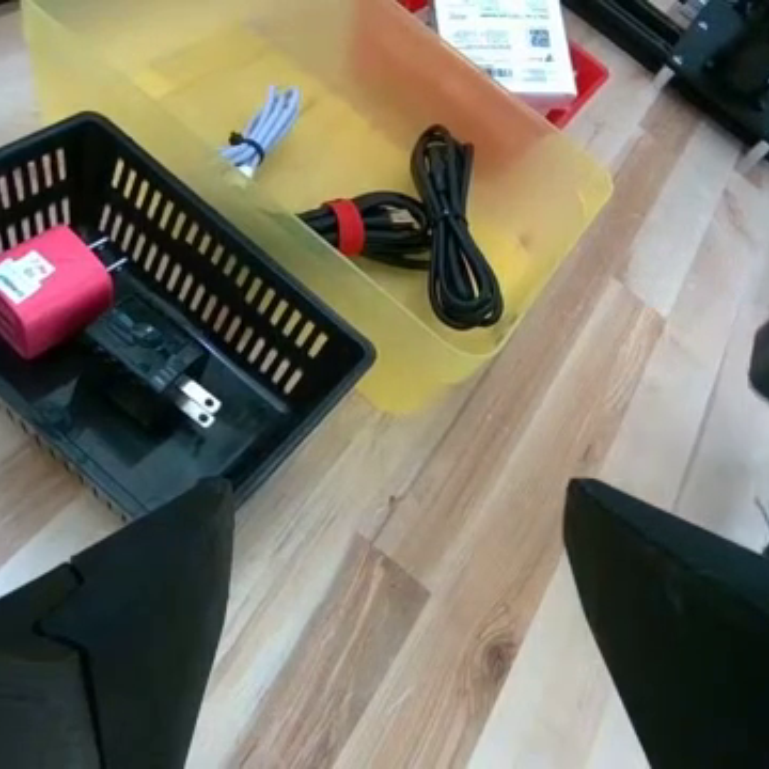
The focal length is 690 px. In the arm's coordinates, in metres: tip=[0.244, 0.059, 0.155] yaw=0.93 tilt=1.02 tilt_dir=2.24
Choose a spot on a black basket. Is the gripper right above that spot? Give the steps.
Black basket: pixel (73, 178)
Going straight down, the gripper lands at: (188, 707)
Gap right in the picture ~ -0.081 m
Gap up in the picture ~ 0.191 m
Picture right, in the arm's axes = (cos(yaw), sin(yaw)) = (cos(0.93), sin(0.93)) = (0.598, 0.802)
Picture up, in the arm's axes = (-sin(yaw), cos(yaw)) = (-0.802, 0.598)
Move = gap right * picture right + gap up * picture up = -0.081 * (0.598, 0.802) + 0.191 * (-0.802, 0.598) = (-0.202, 0.049) m
New position = tip + move = (0.244, 0.059) + (-0.202, 0.049) = (0.042, 0.108) m
Distance to move = sqrt((-0.202)**2 + 0.049**2) = 0.208 m
Lined up (within 0.02 m)? 0.208 >= 0.02, so no
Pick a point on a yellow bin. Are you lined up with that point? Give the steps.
Yellow bin: pixel (159, 63)
Going straight down, the gripper lands at: (188, 707)
Gap right in the picture ~ -0.063 m
Gap up in the picture ~ 0.327 m
Picture right, in the arm's axes = (cos(yaw), sin(yaw)) = (cos(0.93), sin(0.93)) = (0.598, 0.802)
Picture up, in the arm's axes = (-sin(yaw), cos(yaw)) = (-0.802, 0.598)
Move = gap right * picture right + gap up * picture up = -0.063 * (0.598, 0.802) + 0.327 * (-0.802, 0.598) = (-0.300, 0.145) m
New position = tip + move = (0.244, 0.059) + (-0.300, 0.145) = (-0.056, 0.204) m
Distance to move = sqrt((-0.300)**2 + 0.145**2) = 0.333 m
Lined up (within 0.02 m)? 0.333 >= 0.02, so no
